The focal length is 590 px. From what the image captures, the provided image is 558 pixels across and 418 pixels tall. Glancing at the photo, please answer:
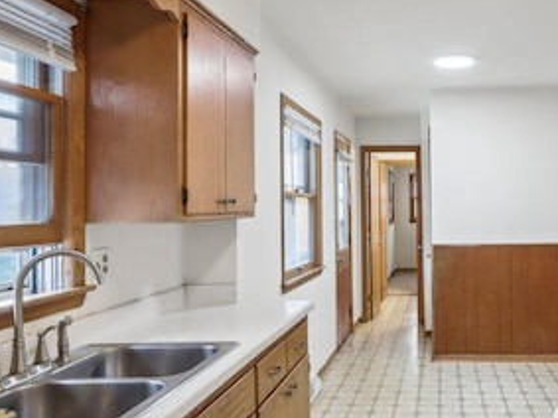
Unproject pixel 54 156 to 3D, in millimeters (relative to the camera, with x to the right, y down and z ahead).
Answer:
(-728, -180, 2181)

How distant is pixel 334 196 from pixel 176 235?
107 inches

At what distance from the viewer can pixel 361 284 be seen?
22.1ft

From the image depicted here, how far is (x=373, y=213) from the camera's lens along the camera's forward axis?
736 cm

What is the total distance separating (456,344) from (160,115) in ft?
12.2

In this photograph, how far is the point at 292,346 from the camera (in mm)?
2538

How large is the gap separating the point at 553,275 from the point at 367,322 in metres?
2.52

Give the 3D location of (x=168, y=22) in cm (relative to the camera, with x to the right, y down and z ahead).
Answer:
(-37, -66, 219)

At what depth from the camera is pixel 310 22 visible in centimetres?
342

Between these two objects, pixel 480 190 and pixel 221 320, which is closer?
pixel 221 320

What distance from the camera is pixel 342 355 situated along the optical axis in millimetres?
5319

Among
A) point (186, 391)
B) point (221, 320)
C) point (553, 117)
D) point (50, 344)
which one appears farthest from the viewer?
point (553, 117)

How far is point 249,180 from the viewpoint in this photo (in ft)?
9.45

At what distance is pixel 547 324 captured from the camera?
4.77 meters

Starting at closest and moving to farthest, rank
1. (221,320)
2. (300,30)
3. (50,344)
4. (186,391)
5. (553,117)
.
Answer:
(186,391)
(50,344)
(221,320)
(300,30)
(553,117)

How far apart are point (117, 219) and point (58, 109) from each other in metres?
0.42

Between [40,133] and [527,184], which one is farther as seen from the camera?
[527,184]

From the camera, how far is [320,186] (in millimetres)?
4999

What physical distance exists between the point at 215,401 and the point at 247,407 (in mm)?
276

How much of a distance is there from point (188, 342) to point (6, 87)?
0.99 m

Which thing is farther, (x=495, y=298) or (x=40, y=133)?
(x=495, y=298)

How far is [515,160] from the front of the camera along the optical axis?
491cm

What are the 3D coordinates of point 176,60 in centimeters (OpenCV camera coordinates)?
(-34, -53, 221)
